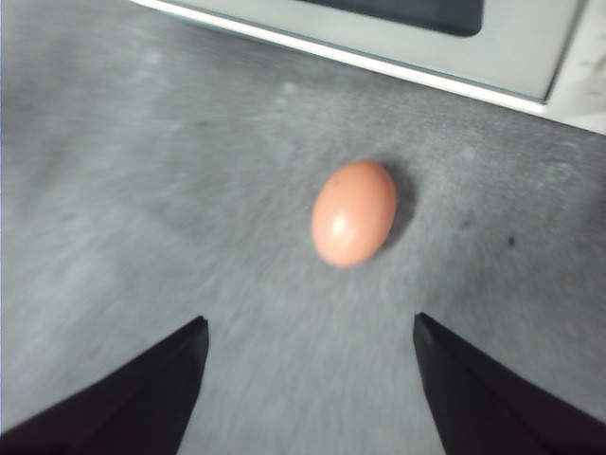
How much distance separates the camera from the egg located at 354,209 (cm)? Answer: Roughly 21.9 cm from the viewpoint.
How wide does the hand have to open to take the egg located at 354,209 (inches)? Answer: Roughly 1.7 in.
